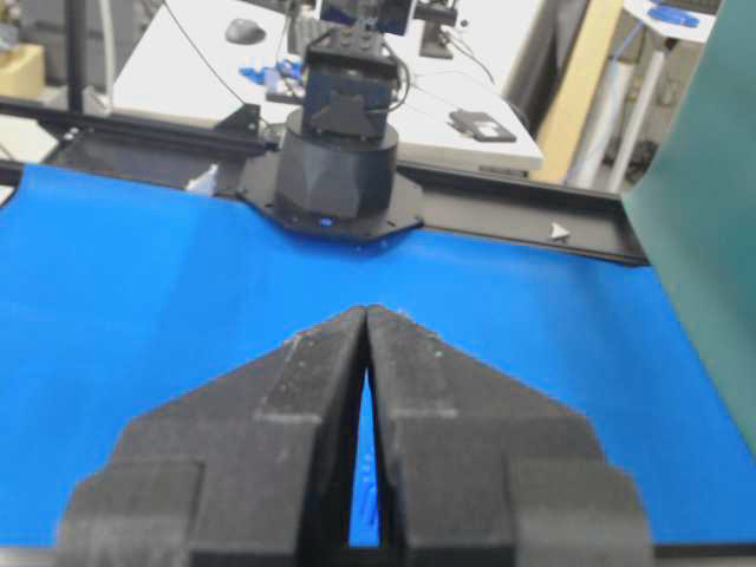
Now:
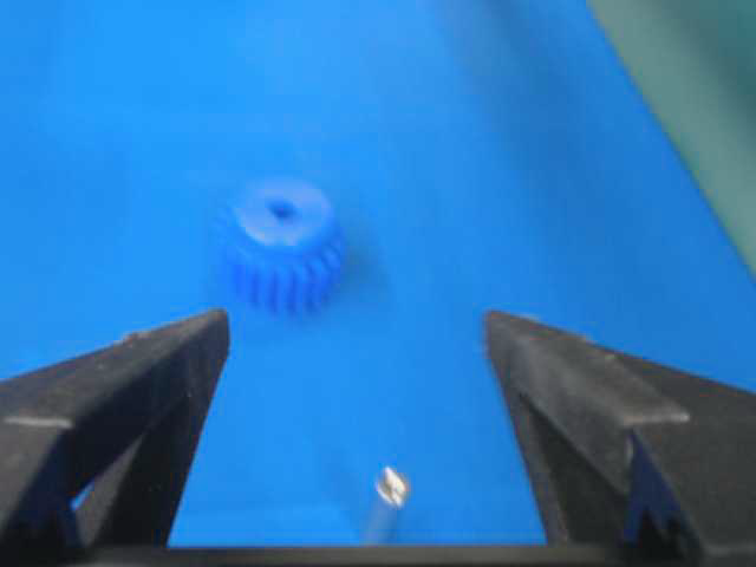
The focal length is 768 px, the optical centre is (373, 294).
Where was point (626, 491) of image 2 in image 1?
on the gripper
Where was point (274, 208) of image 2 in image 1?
hidden
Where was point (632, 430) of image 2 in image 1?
on the gripper
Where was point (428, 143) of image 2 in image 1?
hidden
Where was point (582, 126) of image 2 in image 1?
[671, 416]
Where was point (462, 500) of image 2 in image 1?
out of view
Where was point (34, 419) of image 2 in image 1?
on the gripper
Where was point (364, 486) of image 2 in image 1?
out of view
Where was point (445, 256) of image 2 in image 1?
hidden
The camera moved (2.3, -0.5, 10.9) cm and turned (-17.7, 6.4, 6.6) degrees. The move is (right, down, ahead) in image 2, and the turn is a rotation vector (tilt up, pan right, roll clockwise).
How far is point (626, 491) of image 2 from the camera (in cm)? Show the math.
Same point in image 1: it moves with the camera, so can't triangulate
Depth by eye ≈ 10.4 cm
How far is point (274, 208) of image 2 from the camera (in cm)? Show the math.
Same point in image 1: hidden, so can't triangulate
Depth by eye ≈ 38.3 cm
